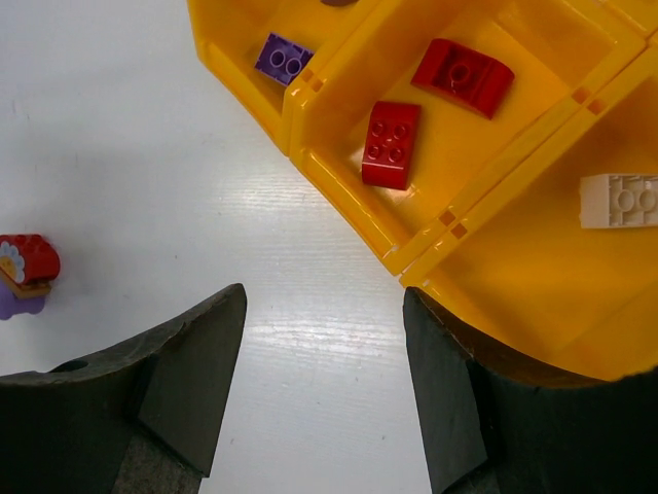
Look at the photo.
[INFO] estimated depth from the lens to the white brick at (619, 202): 0.239 metres
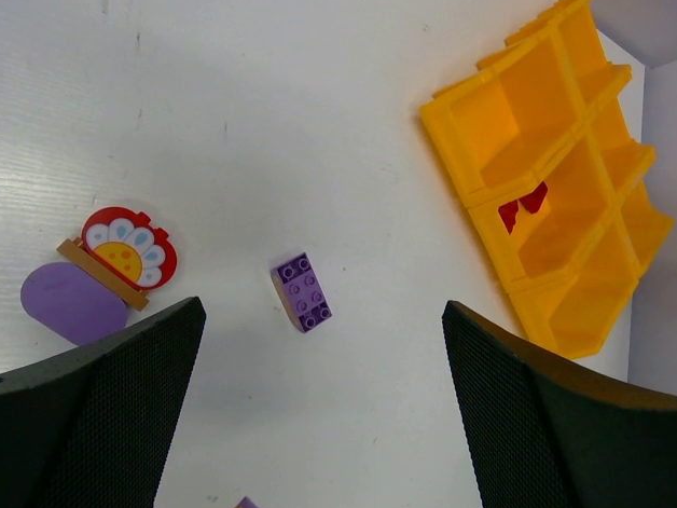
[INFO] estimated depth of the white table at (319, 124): 0.389 metres
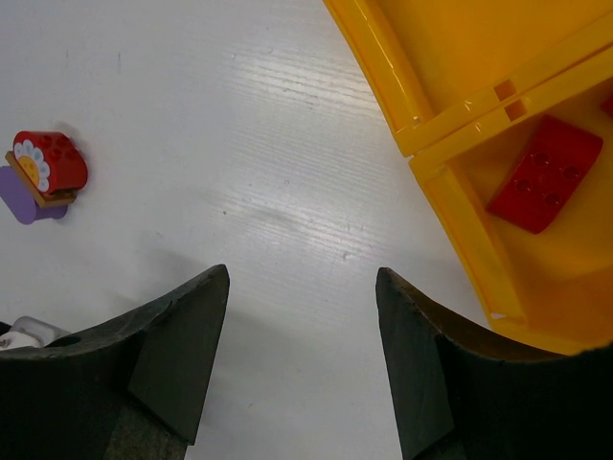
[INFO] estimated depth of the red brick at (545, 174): 0.201 metres
